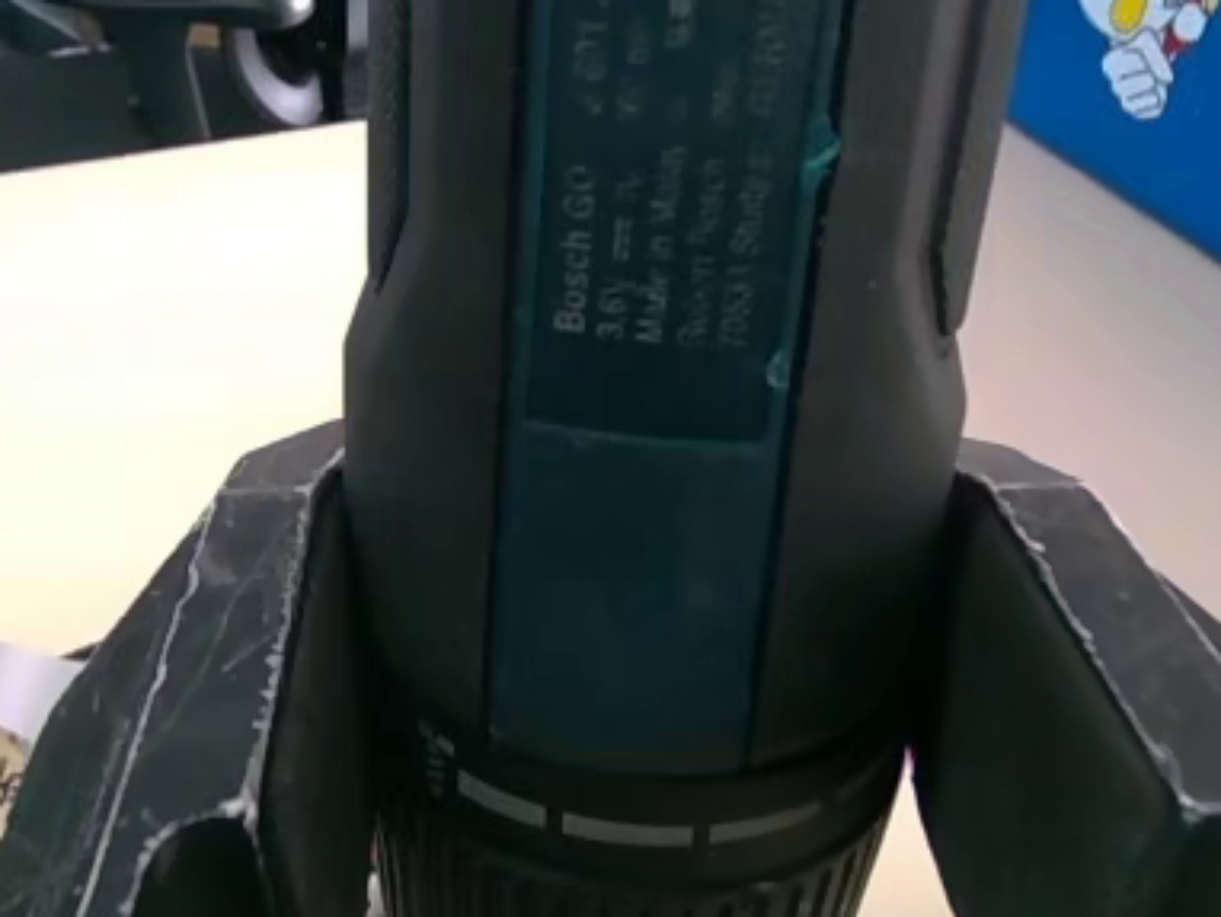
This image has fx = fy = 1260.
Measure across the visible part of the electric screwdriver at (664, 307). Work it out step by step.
Real size ≈ 3.2 cm
Edge pixels: (361, 297), (962, 317)
Apparent size = √((962 - 361)² + (317 - 297)²) = 601 px
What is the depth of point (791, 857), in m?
0.076
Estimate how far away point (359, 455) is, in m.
0.073
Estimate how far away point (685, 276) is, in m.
0.061
